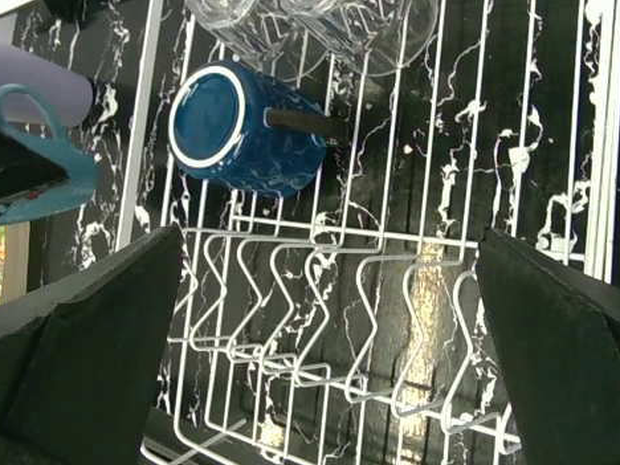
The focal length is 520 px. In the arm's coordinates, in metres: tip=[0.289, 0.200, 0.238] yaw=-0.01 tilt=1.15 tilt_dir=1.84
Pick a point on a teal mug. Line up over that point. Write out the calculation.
Teal mug: pixel (77, 184)
Going straight down, the gripper lands at: (510, 259)
Error right in the picture ≈ -0.353 m
Error up in the picture ≈ 0.073 m
Picture right, in the arm's axes = (cos(yaw), sin(yaw)) = (cos(-0.01), sin(-0.01)) = (1.000, -0.010)
Picture up, in the arm's axes = (-sin(yaw), cos(yaw)) = (0.010, 1.000)
Move = error right × picture right + error up × picture up = -0.353 × (1.000, -0.010) + 0.073 × (0.010, 1.000) = (-0.352, 0.077) m
Goal = tip + move = (0.289, 0.200) + (-0.352, 0.077) = (-0.063, 0.277) m
Distance to move = √((-0.352)² + 0.077²) = 0.360 m
Already lined up (within 0.02 m)? 0.360 ≥ 0.02, so no
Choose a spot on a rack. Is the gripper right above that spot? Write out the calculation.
Rack: pixel (538, 115)
Going straight down, the gripper lands at: (510, 259)
Error right in the picture ≈ 0.026 m
Error up in the picture ≈ 0.092 m
Picture right, in the arm's axes = (cos(yaw), sin(yaw)) = (cos(-0.01), sin(-0.01)) = (1.000, -0.010)
Picture up, in the arm's axes = (-sin(yaw), cos(yaw)) = (0.010, 1.000)
Move = error right × picture right + error up × picture up = 0.026 × (1.000, -0.010) + 0.092 × (0.010, 1.000) = (0.027, 0.092) m
Goal = tip + move = (0.289, 0.200) + (0.027, 0.092) = (0.316, 0.292) m
Distance to move = √(0.027² + 0.092²) = 0.096 m
Lined up (within 0.02 m)? 0.096 ≥ 0.02, so no
